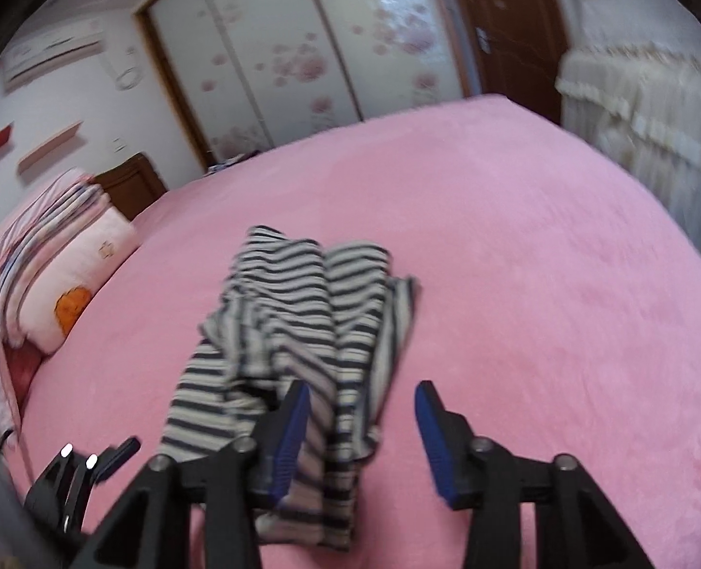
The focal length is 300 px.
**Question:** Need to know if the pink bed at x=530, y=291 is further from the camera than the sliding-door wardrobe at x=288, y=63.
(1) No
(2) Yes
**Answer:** 1

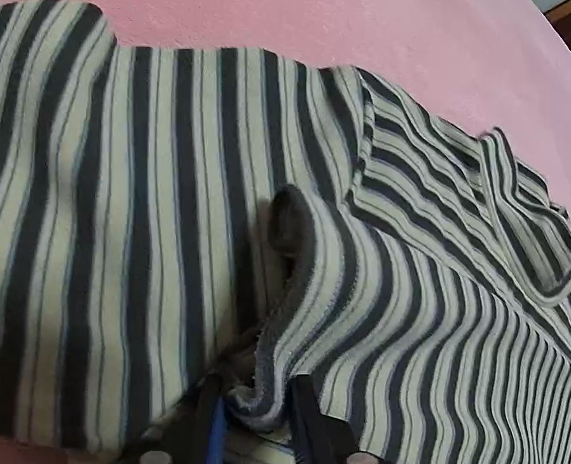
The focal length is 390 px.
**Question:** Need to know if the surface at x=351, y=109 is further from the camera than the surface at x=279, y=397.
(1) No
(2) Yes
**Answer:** 2

